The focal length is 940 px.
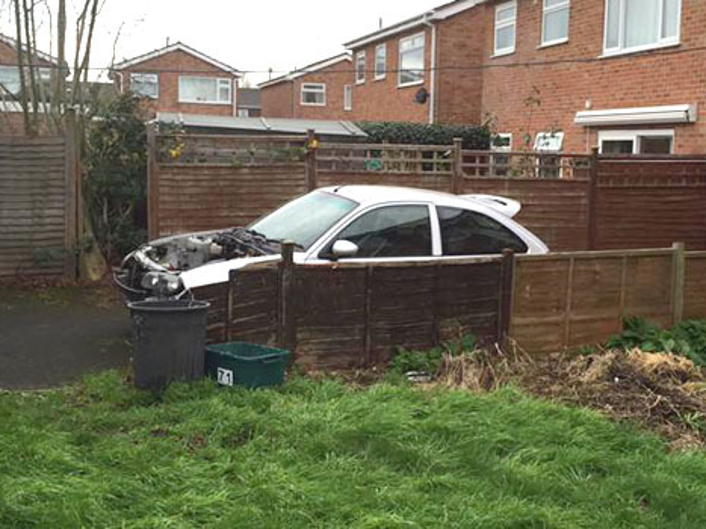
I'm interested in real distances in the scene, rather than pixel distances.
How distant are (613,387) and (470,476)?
2367mm

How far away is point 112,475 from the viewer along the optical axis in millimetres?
5095

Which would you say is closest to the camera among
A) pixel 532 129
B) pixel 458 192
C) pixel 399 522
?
pixel 399 522

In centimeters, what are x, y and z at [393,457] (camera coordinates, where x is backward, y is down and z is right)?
(-548, 112, 24)

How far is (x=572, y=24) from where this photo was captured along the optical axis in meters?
17.0

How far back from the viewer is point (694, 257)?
952 centimetres

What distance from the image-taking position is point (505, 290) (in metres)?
8.54

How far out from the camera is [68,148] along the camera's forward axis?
12.8 meters

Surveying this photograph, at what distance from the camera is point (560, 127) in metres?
17.4

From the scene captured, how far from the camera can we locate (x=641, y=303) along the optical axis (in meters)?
9.25

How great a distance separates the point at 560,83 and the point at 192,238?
10.5 m

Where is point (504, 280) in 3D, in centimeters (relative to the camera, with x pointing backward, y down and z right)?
(-852, 15, 138)

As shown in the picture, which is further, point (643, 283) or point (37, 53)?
point (37, 53)

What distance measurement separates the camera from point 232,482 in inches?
198

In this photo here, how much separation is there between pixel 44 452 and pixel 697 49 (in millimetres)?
11513

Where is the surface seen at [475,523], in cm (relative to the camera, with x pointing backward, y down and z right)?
(-458, 127, 60)

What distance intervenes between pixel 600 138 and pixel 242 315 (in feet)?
33.8

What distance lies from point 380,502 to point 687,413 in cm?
291

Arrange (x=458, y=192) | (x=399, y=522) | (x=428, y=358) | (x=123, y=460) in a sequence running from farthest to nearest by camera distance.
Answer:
(x=458, y=192)
(x=428, y=358)
(x=123, y=460)
(x=399, y=522)

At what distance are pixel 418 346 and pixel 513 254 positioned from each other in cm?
124

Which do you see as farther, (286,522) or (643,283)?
(643,283)

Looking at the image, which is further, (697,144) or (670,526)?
(697,144)

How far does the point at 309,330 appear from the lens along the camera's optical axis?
7.92m
